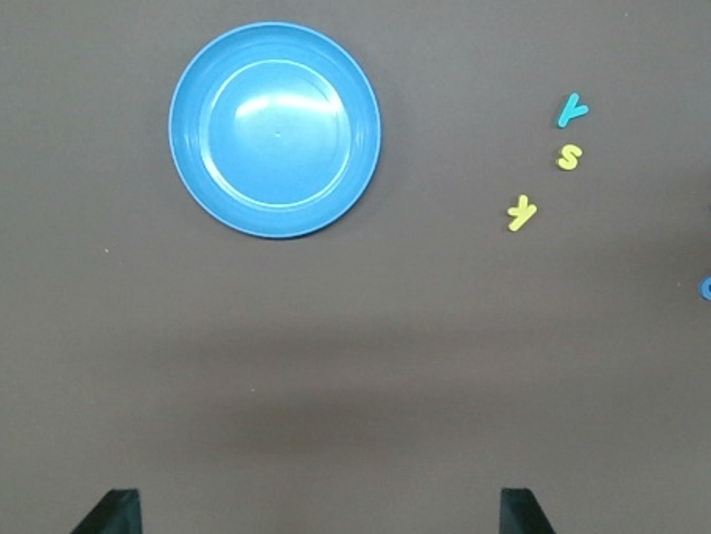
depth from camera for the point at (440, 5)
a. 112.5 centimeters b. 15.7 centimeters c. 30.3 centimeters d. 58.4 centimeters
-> d. 58.4 centimeters
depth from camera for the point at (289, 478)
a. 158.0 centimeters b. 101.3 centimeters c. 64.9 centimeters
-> c. 64.9 centimeters
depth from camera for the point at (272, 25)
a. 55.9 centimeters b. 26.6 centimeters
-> a. 55.9 centimeters
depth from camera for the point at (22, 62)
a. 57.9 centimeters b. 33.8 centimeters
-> a. 57.9 centimeters
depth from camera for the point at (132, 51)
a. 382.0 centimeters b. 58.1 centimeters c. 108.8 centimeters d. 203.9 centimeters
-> b. 58.1 centimeters
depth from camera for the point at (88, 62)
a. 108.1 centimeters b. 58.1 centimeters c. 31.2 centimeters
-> b. 58.1 centimeters
